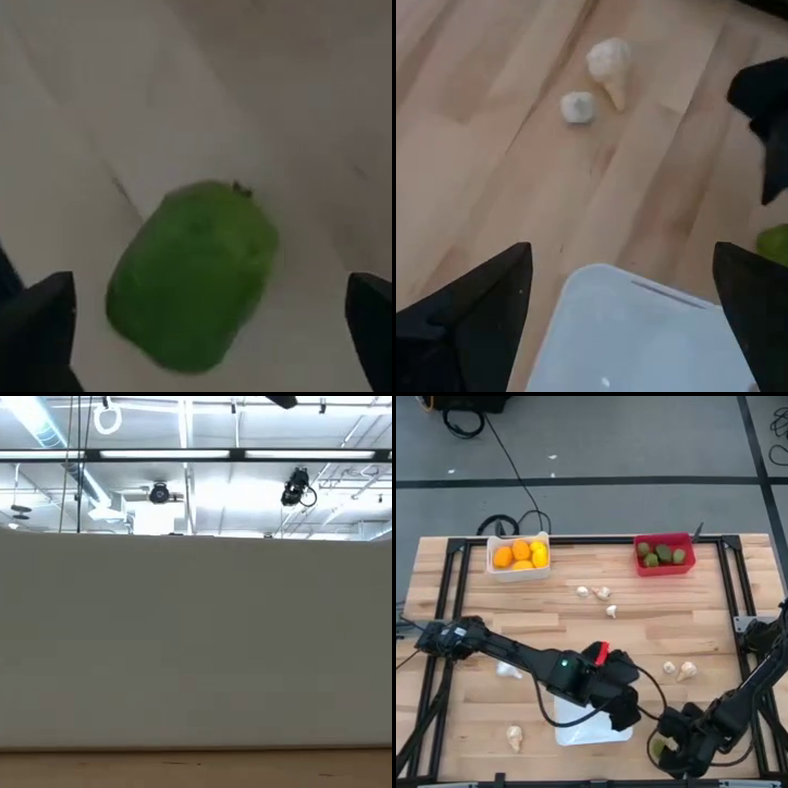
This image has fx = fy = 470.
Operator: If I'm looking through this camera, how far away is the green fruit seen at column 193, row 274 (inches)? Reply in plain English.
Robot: The distance between the lens and the green fruit seen at column 193, row 274 is 4.5 inches.
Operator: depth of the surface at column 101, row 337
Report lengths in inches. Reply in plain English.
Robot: The surface at column 101, row 337 is at a depth of 6.5 inches.
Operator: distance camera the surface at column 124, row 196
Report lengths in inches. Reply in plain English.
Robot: The distance between the lens and the surface at column 124, row 196 is 6.2 inches.
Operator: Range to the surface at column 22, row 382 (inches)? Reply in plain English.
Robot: The range from the camera to the surface at column 22, row 382 is 2.9 inches.
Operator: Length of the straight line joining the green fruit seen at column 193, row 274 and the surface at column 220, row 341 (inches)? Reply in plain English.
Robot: The green fruit seen at column 193, row 274 and the surface at column 220, row 341 sit about 0.8 inches from each other.
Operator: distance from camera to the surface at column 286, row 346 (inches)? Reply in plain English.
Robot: From the look of it, the surface at column 286, row 346 is 5.7 inches from the camera.
